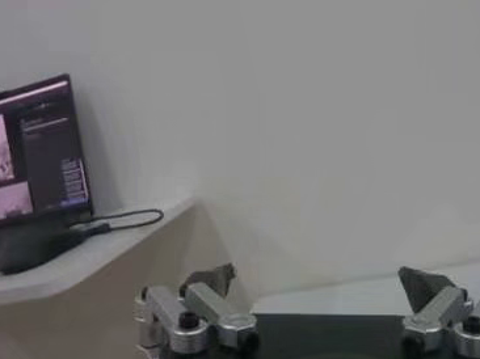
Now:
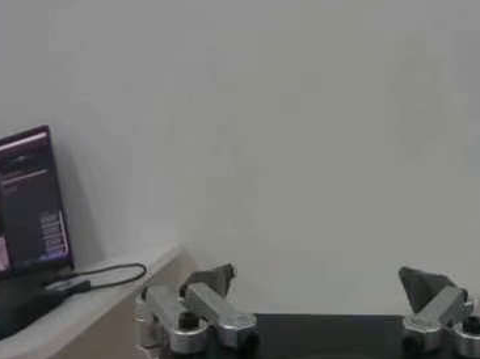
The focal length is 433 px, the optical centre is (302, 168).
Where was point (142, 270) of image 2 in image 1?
[159, 215]
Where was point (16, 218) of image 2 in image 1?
[38, 164]
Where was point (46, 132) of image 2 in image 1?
[67, 81]
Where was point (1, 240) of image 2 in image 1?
[25, 185]
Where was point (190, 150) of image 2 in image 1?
[208, 102]
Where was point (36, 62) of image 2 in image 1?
[57, 10]
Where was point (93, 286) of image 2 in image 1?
[113, 227]
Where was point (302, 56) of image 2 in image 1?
[322, 10]
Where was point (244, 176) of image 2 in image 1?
[260, 129]
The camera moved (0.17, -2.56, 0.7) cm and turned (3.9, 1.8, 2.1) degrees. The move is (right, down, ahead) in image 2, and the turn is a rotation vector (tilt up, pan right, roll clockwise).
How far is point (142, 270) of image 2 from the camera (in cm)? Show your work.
Match in image 1: (159, 215)
Lens distortion: small
With the camera's turn undone = (159, 215) rotated by (-3.9, -1.8, -2.1) degrees = (145, 251)
Parallax in y = 251 - 270 = -19 px
Pixels from centre = 251 - 168 = 83 px
Depth = (focal length · move down - pixels from centre · move ahead) / parallax = (433 · (-2.56) - 83 · 0.7) / (-19) = (-1108.48 - 58.1) / (-19) = -1166.58 / (-19) = 61.4 cm
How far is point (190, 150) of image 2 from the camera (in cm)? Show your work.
Match in image 1: (208, 102)
Lens distortion: small
With the camera's turn undone = (208, 102) rotated by (-3.9, -1.8, -2.1) degrees = (193, 135)
Parallax in y = 135 - 150 = -15 px
Pixels from centre = 135 - 168 = -33 px
Depth = (focal length · move down - pixels from centre · move ahead) / parallax = (433 · (-2.56) - (-33) · 0.7) / (-15) = (-1108.48 - (-23.1)) / (-15) = -1085.38 / (-15) = 72.4 cm
